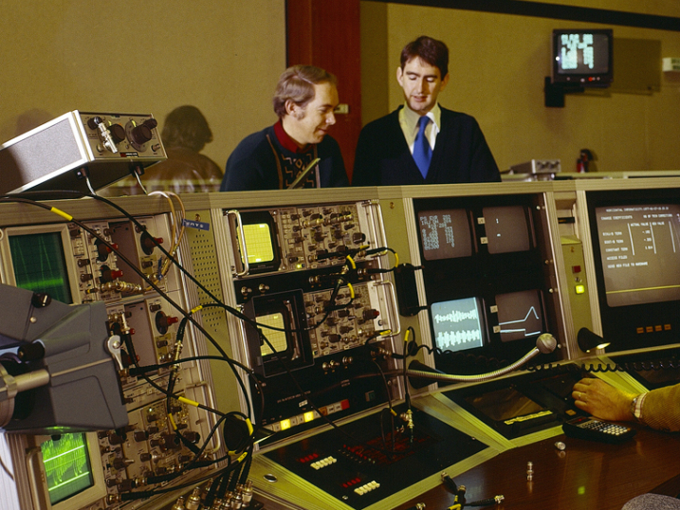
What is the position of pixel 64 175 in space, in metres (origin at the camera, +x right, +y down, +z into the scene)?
(-0.48, -0.14, 1.55)

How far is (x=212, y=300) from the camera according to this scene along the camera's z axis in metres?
1.68

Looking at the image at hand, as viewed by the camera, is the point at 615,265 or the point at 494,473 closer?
the point at 494,473

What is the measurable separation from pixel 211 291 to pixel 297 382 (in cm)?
28

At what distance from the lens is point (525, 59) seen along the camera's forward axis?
5.76 metres

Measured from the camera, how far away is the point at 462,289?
7.18 ft

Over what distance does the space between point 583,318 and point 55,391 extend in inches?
65.2

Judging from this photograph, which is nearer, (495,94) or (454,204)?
(454,204)

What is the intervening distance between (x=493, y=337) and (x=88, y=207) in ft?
3.91

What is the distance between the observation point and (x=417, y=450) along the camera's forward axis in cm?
175

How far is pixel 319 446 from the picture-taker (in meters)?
1.71

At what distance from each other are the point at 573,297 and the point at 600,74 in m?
3.82

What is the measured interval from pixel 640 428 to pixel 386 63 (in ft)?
12.4

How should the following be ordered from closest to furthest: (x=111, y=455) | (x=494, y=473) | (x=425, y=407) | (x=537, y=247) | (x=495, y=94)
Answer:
(x=111, y=455) < (x=494, y=473) < (x=425, y=407) < (x=537, y=247) < (x=495, y=94)

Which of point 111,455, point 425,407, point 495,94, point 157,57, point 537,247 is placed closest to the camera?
point 111,455

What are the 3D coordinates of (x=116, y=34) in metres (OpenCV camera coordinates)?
(-1.15, -1.15, 4.58)

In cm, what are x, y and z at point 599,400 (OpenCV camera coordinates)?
(65, 37, 195)

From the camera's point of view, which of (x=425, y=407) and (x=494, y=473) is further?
(x=425, y=407)

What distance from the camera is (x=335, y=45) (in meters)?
4.86

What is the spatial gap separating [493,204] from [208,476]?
1.18 metres

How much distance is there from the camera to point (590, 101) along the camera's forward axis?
600cm

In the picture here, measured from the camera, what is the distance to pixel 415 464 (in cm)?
168

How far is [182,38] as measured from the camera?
15.5 feet
